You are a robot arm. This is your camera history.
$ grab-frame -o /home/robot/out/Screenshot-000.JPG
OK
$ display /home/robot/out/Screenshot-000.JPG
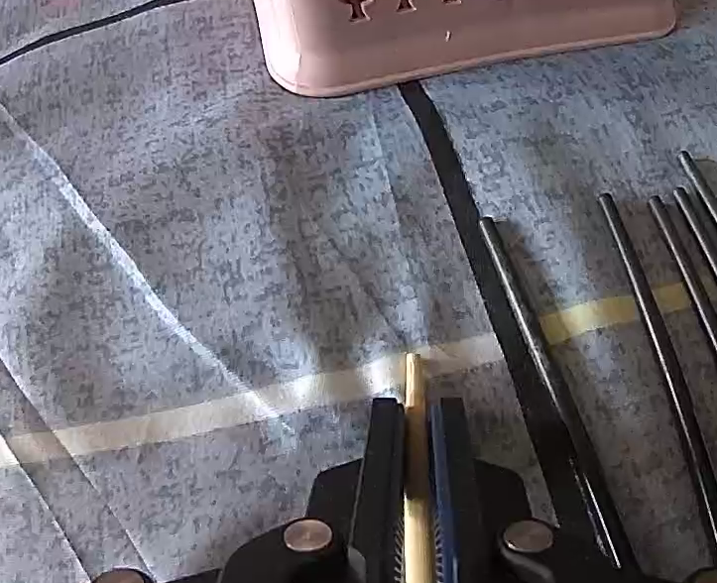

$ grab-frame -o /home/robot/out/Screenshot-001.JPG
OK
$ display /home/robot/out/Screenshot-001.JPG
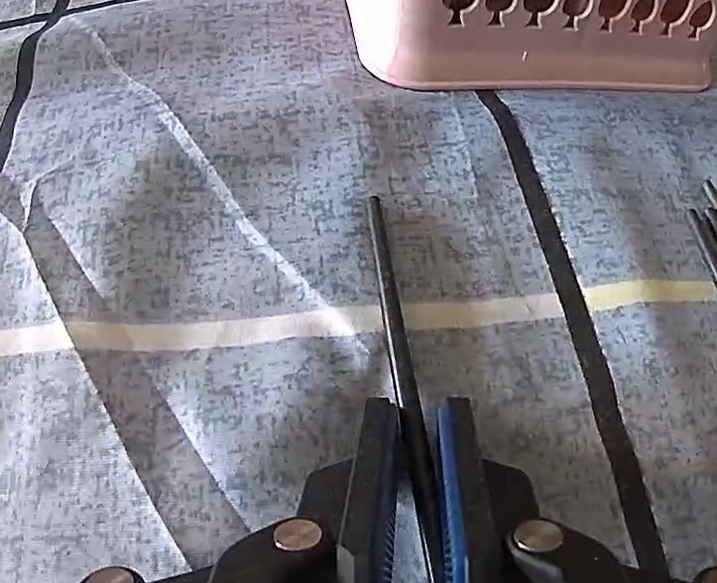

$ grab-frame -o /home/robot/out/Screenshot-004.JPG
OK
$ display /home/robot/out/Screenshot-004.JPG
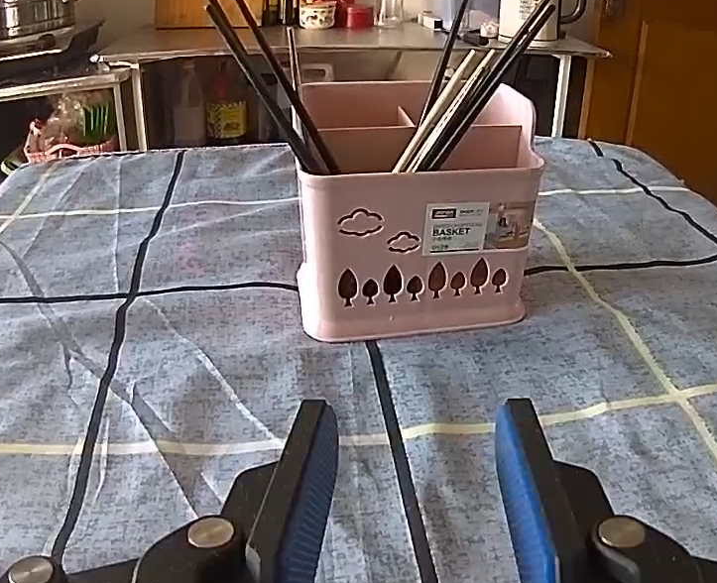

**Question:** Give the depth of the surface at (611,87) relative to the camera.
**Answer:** About 145.9 centimetres.

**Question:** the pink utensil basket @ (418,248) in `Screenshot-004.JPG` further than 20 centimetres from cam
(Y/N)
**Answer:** Y.

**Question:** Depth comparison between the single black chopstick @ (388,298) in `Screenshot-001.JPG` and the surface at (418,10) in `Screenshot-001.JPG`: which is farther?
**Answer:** The farther one is the surface at (418,10) in `Screenshot-001.JPG`.

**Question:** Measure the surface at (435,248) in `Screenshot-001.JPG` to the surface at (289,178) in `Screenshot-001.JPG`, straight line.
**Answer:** Around 4.4 centimetres, point to point.

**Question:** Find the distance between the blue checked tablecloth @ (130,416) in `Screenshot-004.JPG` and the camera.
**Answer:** I'd estimate 31.5 centimetres.

